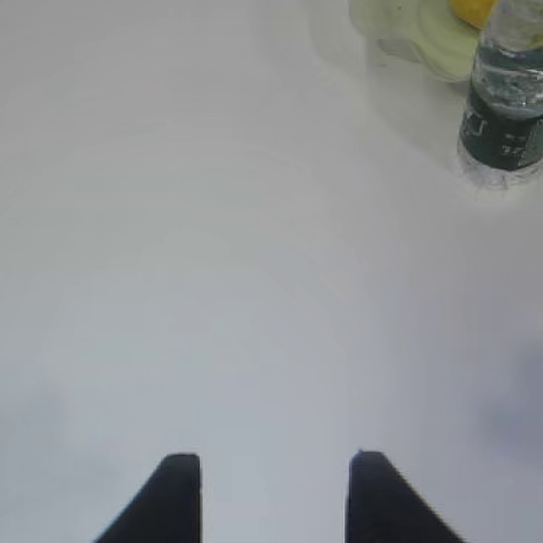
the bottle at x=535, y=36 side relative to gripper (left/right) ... right
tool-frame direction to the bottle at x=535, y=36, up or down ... up
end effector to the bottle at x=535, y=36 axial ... 312 mm
